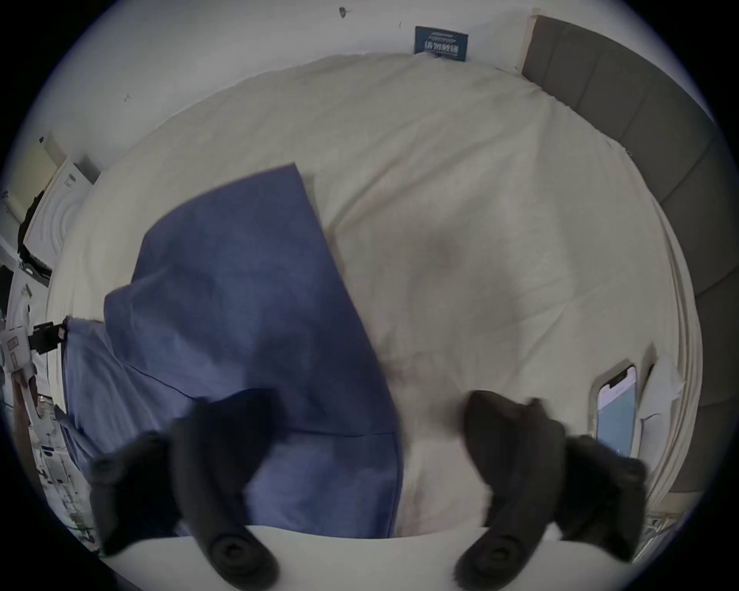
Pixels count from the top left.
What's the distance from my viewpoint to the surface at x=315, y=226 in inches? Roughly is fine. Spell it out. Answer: five inches
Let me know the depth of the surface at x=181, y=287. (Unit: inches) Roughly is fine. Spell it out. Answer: five inches
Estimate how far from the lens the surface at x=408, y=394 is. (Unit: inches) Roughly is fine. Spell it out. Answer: four inches
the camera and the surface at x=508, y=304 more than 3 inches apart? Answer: yes
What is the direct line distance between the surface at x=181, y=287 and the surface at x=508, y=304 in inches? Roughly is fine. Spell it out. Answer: eight inches
